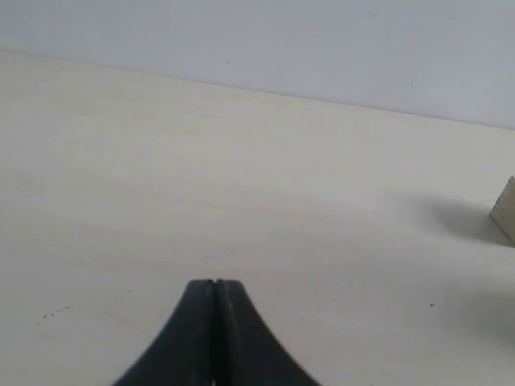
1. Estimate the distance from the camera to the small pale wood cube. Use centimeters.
~46.4 cm
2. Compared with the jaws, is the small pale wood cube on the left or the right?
Right
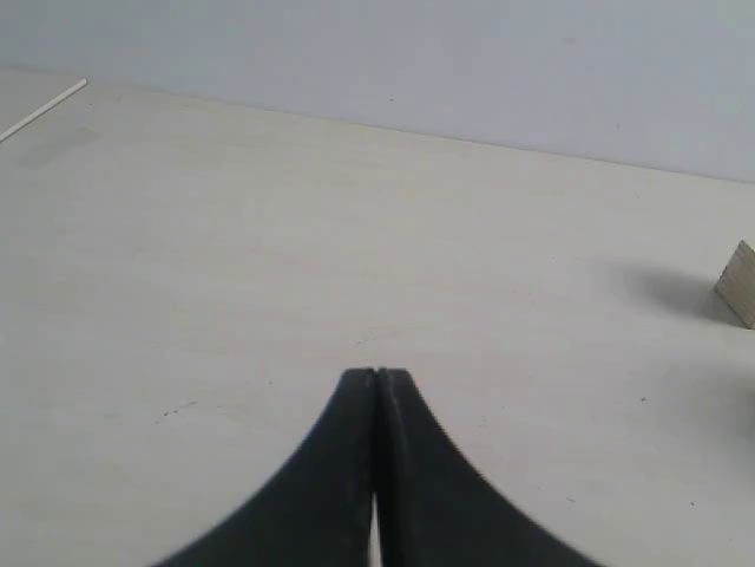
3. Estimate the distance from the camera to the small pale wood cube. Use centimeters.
~46.4 cm
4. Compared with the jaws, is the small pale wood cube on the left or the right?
Right
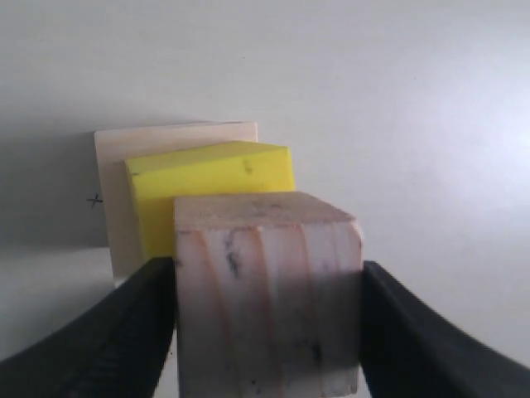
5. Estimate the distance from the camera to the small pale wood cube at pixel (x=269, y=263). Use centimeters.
~10.3 cm
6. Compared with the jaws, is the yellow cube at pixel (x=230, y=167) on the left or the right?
Left
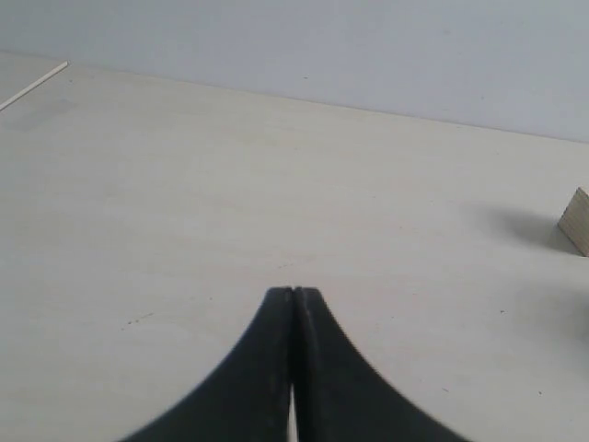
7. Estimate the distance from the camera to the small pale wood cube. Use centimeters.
~46.4 cm
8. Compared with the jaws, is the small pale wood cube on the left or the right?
Right
